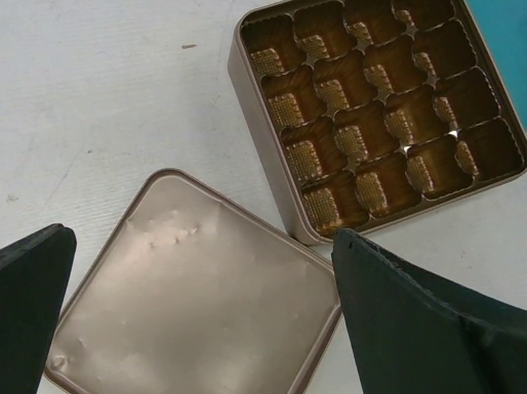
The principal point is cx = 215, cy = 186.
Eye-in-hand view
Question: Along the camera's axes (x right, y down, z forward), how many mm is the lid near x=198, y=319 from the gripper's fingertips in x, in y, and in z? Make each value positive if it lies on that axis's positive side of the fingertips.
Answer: [-8, 86, 195]

